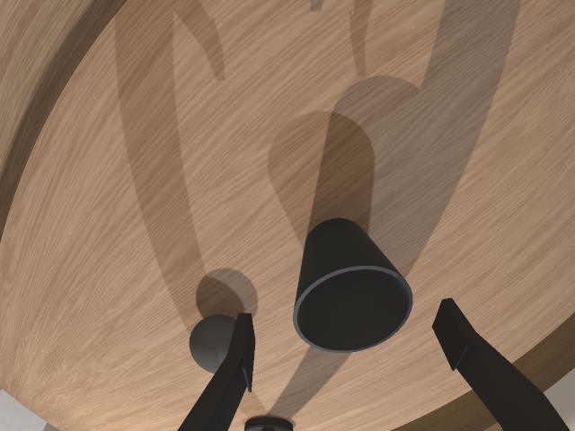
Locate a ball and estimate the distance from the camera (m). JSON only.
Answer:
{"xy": [211, 341], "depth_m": 0.268}

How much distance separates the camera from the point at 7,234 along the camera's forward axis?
10.90 inches

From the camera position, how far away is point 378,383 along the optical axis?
394 mm

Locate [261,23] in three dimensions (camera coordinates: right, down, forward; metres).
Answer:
(-0.020, -0.147, 0.195)

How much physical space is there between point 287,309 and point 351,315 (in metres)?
0.093

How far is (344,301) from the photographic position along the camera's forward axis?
25.8 centimetres

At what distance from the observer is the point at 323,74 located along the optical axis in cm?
21.4

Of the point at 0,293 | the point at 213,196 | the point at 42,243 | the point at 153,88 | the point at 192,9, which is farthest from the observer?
the point at 0,293

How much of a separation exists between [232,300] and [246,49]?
0.810ft

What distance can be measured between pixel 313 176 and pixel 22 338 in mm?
611

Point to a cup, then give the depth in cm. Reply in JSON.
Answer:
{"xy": [349, 296], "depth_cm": 26.1}

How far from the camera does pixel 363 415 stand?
444 mm

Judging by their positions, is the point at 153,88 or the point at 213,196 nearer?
the point at 153,88

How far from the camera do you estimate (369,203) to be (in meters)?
0.262

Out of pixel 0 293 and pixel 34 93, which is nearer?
pixel 0 293

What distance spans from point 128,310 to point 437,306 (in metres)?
0.383

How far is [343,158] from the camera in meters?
0.244

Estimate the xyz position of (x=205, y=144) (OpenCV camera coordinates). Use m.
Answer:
(-0.069, -0.060, 0.237)

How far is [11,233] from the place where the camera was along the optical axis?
0.904 ft
